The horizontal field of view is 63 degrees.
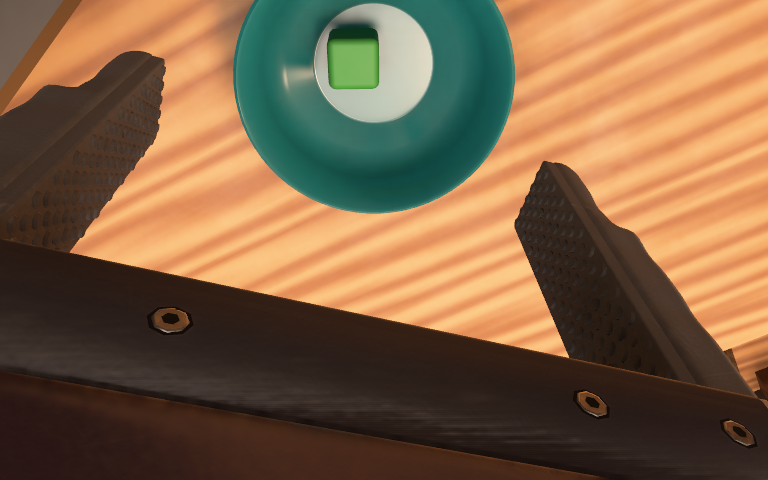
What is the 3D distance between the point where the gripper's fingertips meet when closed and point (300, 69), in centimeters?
19.6

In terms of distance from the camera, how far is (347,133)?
38.1 centimetres

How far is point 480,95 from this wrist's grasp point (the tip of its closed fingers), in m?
0.19

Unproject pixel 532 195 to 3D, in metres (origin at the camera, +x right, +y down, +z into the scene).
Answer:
(0.045, -0.014, 0.189)

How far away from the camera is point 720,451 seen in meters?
0.07

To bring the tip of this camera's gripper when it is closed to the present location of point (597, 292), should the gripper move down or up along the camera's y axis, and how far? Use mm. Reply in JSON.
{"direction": "down", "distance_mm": 39}

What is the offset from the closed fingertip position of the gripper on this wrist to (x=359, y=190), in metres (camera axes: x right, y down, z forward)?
(-0.006, -0.002, 0.185)

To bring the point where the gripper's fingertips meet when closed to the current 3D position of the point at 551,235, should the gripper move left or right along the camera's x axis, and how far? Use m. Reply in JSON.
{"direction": "right", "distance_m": 0.055}

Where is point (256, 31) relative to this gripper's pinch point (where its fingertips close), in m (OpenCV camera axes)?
(-0.056, -0.080, 0.134)

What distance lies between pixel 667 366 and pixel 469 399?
0.06 meters

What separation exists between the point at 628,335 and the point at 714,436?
0.05 meters

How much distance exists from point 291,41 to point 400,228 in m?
0.15

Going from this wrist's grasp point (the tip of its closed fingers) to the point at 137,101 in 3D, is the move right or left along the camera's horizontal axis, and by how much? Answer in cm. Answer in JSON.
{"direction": "left", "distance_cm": 5.0}

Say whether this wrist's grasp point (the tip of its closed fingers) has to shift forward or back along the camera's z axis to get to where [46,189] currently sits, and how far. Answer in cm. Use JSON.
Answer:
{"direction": "back", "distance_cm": 7.7}

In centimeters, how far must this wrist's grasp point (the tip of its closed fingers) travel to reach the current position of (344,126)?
20.2

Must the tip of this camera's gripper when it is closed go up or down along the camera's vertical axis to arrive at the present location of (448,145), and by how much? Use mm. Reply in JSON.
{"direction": "up", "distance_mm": 29}

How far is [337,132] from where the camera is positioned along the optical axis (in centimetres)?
38.0

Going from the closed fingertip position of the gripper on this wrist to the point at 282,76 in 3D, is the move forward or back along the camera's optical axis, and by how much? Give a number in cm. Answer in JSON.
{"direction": "forward", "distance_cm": 17.4}

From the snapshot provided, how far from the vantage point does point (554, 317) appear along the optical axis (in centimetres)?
15.7

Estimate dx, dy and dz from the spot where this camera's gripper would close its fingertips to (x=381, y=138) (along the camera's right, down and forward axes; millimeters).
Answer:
(7, -36, 200)
